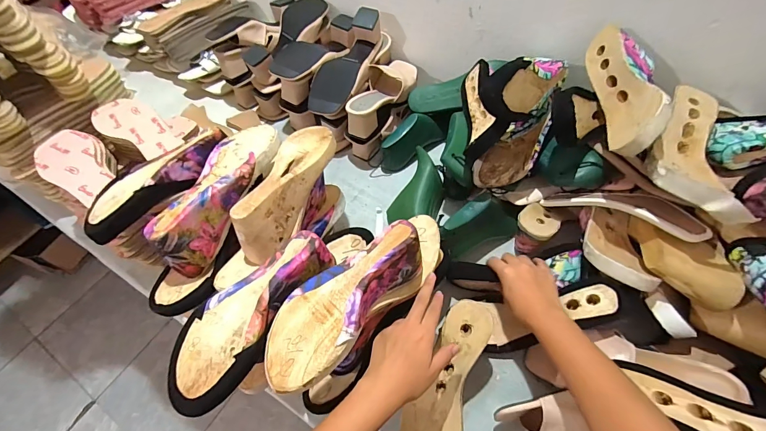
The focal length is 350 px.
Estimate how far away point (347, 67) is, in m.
0.694
